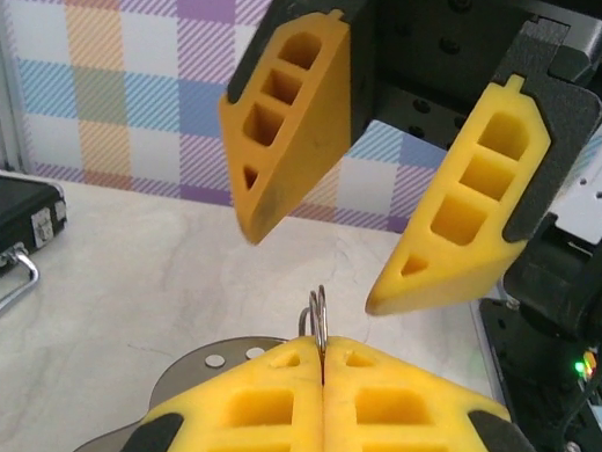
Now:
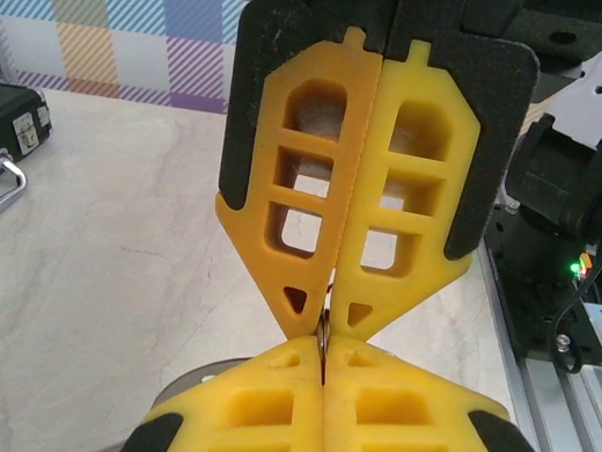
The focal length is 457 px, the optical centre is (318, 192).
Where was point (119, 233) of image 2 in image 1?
[126, 329]
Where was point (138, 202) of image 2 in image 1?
[145, 297]
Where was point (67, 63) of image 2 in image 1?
[85, 156]
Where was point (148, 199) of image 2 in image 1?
[156, 294]
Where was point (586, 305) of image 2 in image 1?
[594, 408]
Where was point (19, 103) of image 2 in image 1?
[38, 199]
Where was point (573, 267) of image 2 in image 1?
[578, 366]
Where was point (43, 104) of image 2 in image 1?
[61, 199]
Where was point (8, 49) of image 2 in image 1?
[31, 143]
